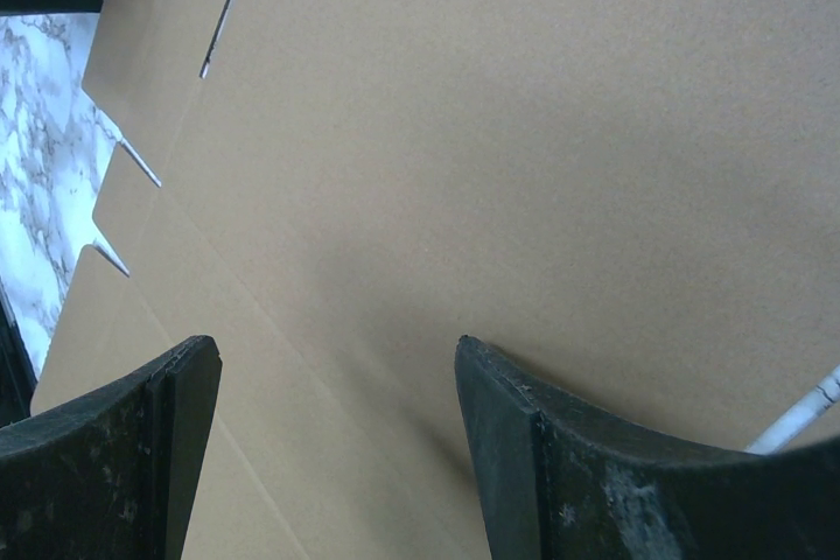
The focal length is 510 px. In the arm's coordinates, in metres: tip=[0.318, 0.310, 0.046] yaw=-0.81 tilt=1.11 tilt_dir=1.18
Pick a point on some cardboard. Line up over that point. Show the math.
Cardboard: pixel (533, 175)
Where the gripper would land: (397, 343)
Offset right in the image ~ 0.050 m
Offset up in the image ~ 0.049 m
Image right, in the arm's axes = (cos(yaw), sin(yaw)) = (cos(-0.81), sin(-0.81)) = (0.689, -0.724)
Image up, in the arm's axes = (-sin(yaw), cos(yaw)) = (0.724, 0.689)
Move = offset right * image right + offset up * image up = 0.050 * (0.689, -0.724) + 0.049 * (0.724, 0.689) = (0.070, -0.002) m
Target = tip + move = (0.318, 0.310) + (0.070, -0.002) = (0.388, 0.308) m
Length of the move = sqrt(0.070**2 + (-0.002)**2) = 0.070 m
Lined up already (within 0.02 m)? 0.070 >= 0.02, so no
